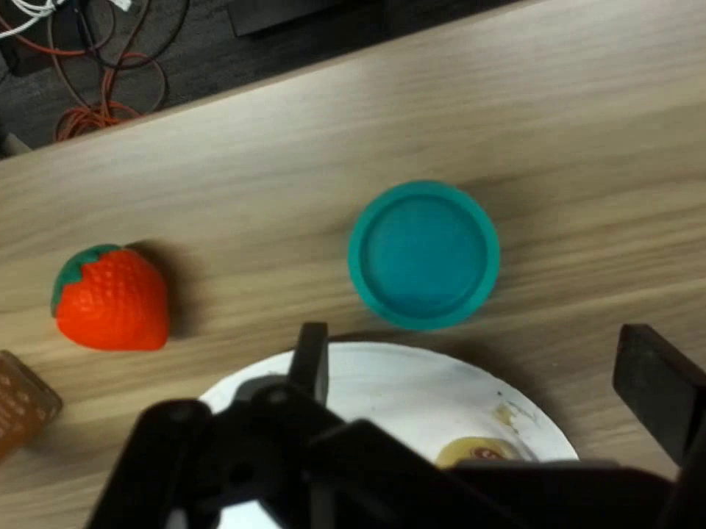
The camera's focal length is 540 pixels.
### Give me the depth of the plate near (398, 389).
9.4 in

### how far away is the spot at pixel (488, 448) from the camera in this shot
9.7 in

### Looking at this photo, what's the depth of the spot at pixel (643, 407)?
5.6 in

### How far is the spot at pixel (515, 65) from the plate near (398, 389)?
5.7 in

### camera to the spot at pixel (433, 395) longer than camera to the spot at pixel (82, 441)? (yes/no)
no

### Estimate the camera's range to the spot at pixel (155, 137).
9.3 in

